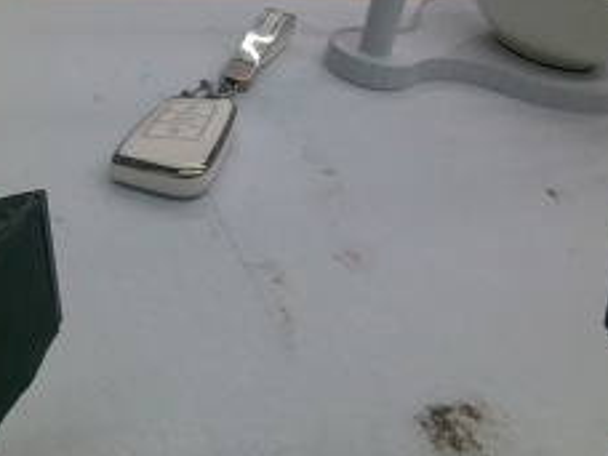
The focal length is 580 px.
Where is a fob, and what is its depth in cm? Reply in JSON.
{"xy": [166, 161], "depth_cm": 23.3}
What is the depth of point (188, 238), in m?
0.223
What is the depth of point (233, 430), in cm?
16.6
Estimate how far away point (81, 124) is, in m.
0.270
